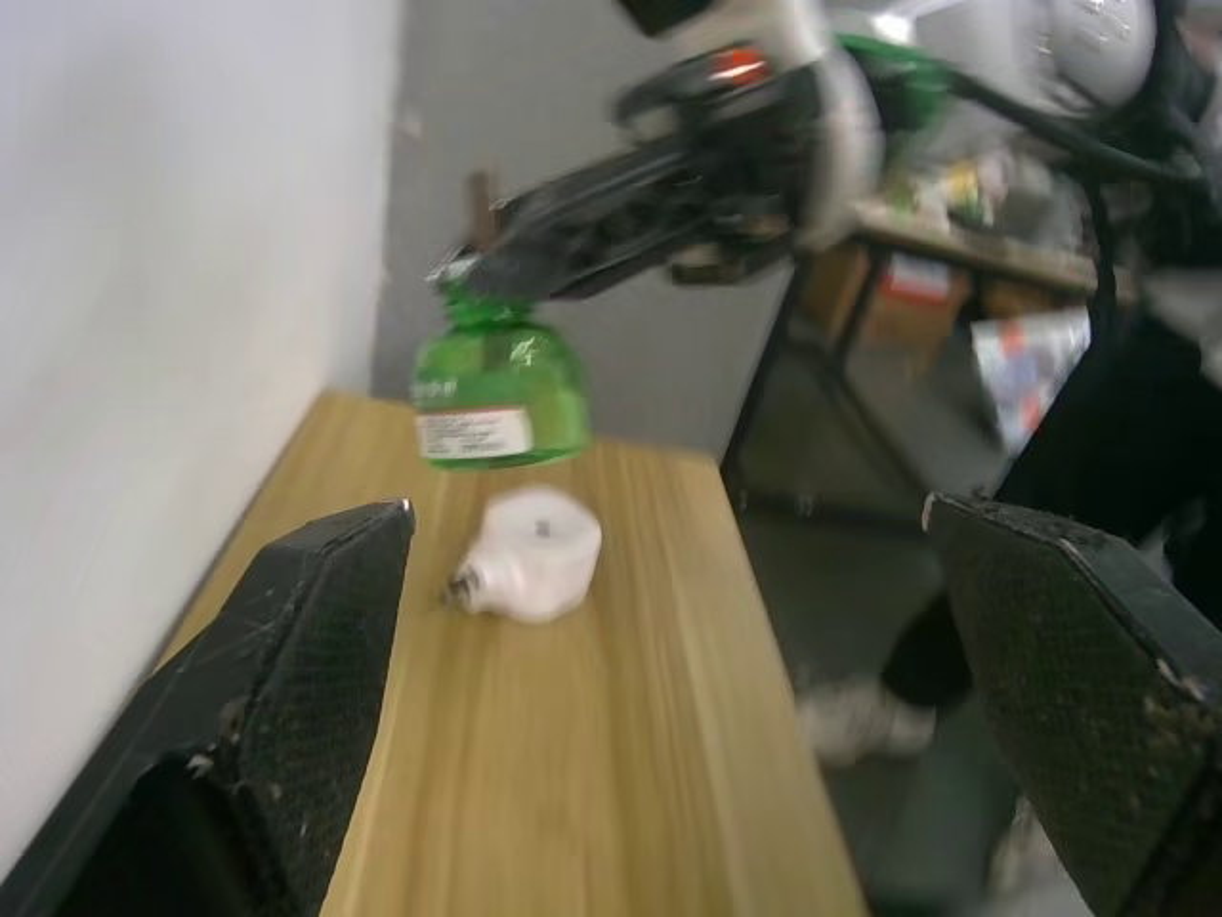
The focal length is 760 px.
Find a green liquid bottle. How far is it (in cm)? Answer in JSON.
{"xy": [499, 386], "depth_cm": 19.9}
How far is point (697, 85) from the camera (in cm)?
19.6
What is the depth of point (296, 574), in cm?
7.4
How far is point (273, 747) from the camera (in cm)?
6.2
